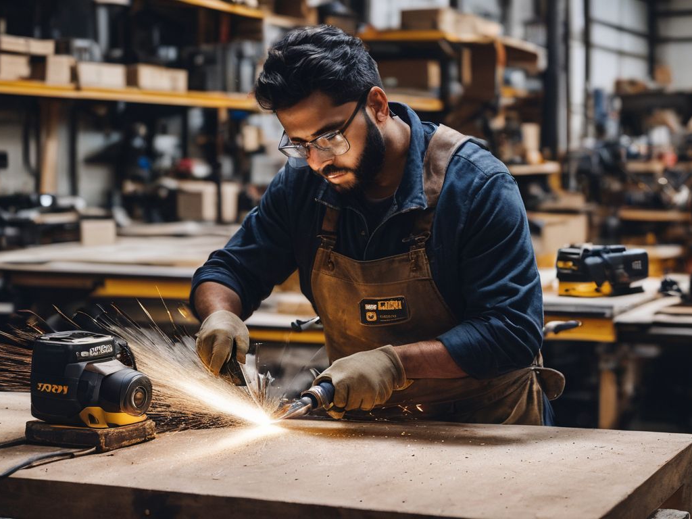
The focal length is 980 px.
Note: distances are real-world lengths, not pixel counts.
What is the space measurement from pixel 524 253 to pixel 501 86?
21.9 ft

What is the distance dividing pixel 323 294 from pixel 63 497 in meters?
0.91

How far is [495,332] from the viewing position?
2.04 m

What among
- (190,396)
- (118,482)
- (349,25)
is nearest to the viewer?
(118,482)

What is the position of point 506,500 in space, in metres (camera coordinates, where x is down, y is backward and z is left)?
(0.38, -1.52, -0.25)

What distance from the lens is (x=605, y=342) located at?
3637mm

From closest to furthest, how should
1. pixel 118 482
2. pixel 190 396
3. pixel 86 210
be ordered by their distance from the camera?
pixel 118 482 → pixel 190 396 → pixel 86 210

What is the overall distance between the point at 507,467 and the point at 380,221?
0.75m

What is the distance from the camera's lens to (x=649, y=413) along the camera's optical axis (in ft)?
17.2

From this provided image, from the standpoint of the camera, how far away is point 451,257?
7.25 ft

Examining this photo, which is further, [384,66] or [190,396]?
[384,66]

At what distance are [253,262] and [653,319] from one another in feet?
5.33

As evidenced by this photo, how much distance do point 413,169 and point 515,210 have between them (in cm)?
26

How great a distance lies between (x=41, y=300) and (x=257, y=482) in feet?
9.39

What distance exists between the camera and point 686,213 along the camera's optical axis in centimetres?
724

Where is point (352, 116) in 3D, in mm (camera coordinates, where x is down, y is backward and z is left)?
(-320, -2184, -14)

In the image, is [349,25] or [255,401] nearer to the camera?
[255,401]

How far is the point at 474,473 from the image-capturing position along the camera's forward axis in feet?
5.54

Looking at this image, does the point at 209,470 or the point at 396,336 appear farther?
the point at 396,336

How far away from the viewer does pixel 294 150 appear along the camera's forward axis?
7.47 feet

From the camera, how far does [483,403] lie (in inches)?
93.0

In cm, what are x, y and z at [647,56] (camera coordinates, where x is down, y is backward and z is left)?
(-410, -1956, -607)

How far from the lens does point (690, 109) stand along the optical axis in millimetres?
8670
